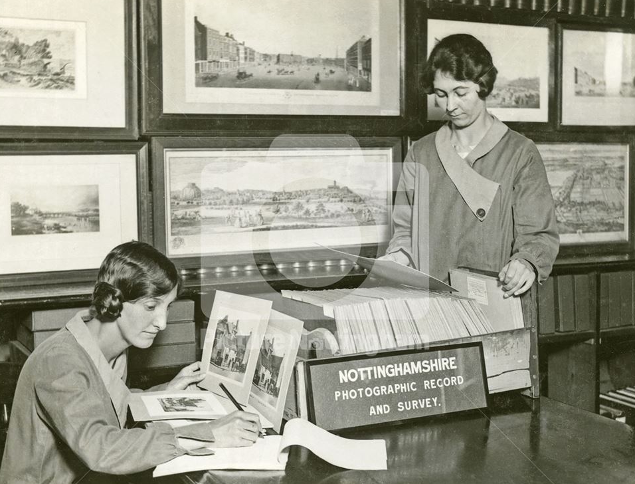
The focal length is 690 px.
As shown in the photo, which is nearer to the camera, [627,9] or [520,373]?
[520,373]

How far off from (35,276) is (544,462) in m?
1.96

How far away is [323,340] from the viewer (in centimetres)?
156

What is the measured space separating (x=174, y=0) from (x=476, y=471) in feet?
7.18

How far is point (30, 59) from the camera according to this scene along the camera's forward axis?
2546 millimetres

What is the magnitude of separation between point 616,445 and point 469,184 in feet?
3.78

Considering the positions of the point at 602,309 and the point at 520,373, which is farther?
the point at 602,309

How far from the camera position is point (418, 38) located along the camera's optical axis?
321cm

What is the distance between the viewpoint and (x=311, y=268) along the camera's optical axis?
3.03 metres

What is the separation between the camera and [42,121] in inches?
102

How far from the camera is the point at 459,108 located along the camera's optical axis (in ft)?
7.59

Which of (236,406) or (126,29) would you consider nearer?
(236,406)

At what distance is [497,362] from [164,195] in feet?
5.29

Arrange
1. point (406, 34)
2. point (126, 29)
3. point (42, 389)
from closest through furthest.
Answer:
point (42, 389) → point (126, 29) → point (406, 34)

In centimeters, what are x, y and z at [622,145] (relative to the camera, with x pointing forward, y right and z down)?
(369, 163, -52)

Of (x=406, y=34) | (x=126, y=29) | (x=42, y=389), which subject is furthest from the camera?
(x=406, y=34)

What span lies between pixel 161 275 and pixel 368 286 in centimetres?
135

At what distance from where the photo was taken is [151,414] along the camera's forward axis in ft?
5.26

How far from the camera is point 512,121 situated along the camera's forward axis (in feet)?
11.3

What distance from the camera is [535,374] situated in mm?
1748

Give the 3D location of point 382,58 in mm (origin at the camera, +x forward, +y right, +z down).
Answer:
(3163, 296, -837)

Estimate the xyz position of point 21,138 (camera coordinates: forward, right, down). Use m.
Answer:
(2.54, -1.09, -0.38)

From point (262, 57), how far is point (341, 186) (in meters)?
0.67
